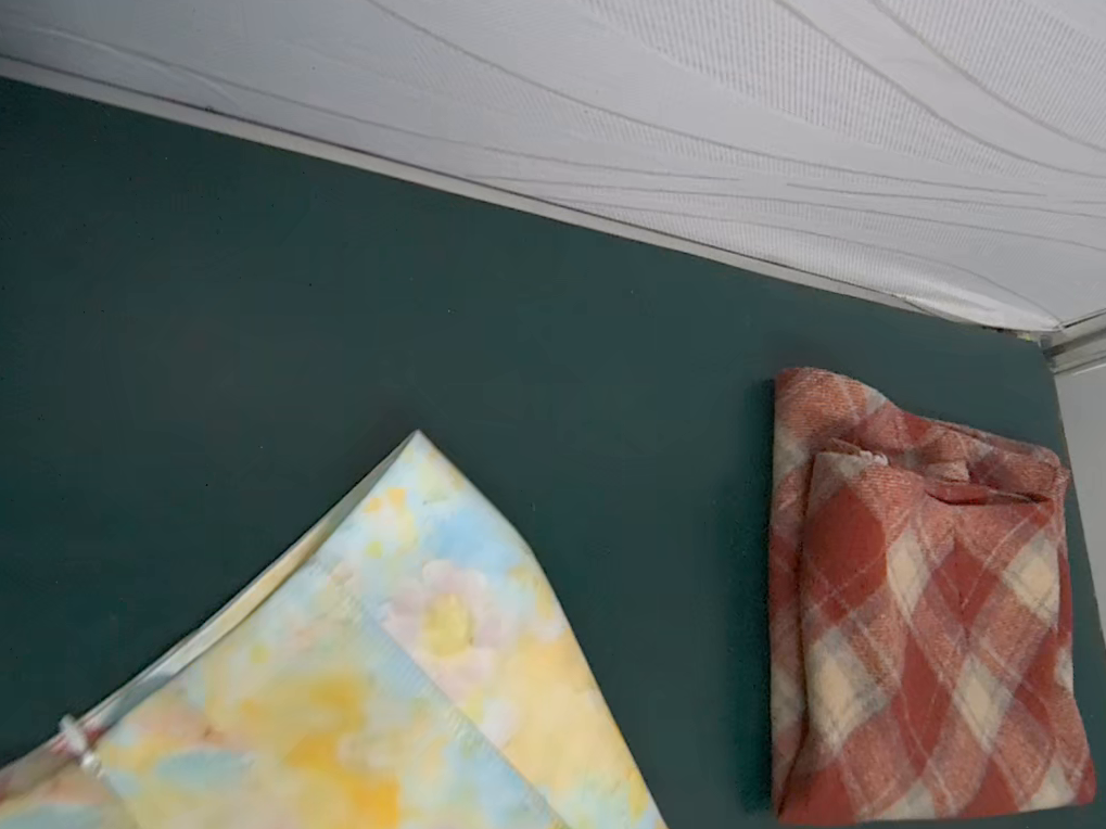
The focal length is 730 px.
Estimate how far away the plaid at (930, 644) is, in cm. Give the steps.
Actual size: about 20.9 cm
Edges: (927, 420), (933, 817)
Size in the image = sqrt((933 - 927)^2 + (817 - 420)^2) = 397 px
Depth = focal length * actual size / size in the image = 730 * 20.9 / 397 = 38.4 cm
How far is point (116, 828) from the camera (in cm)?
24.0
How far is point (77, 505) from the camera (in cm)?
25.8
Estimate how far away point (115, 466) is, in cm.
26.6
